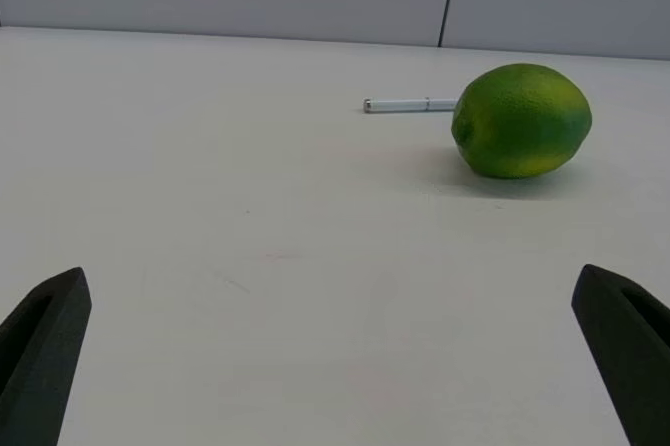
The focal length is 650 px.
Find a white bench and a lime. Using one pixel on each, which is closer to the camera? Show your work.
White bench: pixel (201, 275), depth ≈ 32.0 cm
Lime: pixel (521, 119), depth ≈ 36.7 cm
Compare the depths: 32.0 < 36.7
Closer: white bench
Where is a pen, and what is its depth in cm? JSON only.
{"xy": [406, 105], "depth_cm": 48.0}
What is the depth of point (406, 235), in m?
0.355
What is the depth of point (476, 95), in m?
0.378
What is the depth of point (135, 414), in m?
0.251
